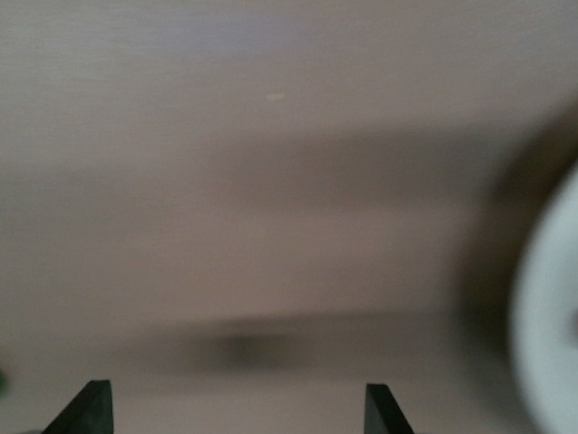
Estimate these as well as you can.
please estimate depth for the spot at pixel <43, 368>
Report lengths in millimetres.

206 millimetres.

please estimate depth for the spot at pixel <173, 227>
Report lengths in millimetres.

186 millimetres.

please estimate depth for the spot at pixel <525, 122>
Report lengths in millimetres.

173 millimetres.

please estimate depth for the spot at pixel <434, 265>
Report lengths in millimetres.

189 millimetres.

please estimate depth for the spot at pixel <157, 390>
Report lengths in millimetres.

208 millimetres.

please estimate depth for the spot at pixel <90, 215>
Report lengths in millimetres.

184 millimetres.

